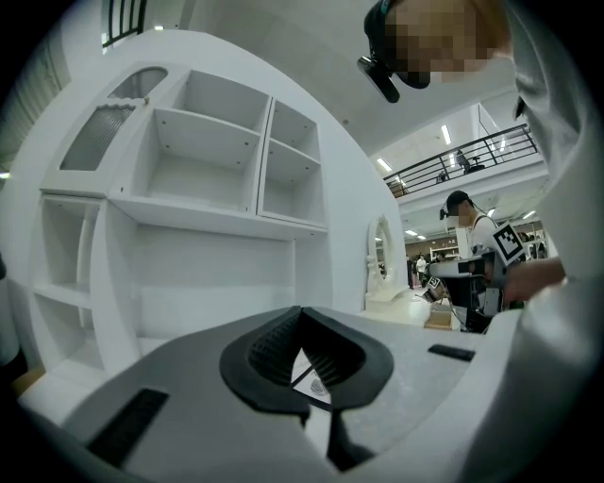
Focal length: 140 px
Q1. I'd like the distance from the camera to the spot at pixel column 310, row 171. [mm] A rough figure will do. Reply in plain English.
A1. The camera is 644 mm from the spot at pixel column 310, row 171.

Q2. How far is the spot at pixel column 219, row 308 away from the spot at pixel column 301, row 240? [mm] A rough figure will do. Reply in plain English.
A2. Looks like 477 mm.

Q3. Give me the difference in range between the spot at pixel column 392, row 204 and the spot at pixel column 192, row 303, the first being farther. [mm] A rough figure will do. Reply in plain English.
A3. Approximately 1394 mm.

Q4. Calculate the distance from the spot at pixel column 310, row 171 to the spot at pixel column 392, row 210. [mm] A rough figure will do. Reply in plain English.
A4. It's about 1665 mm.

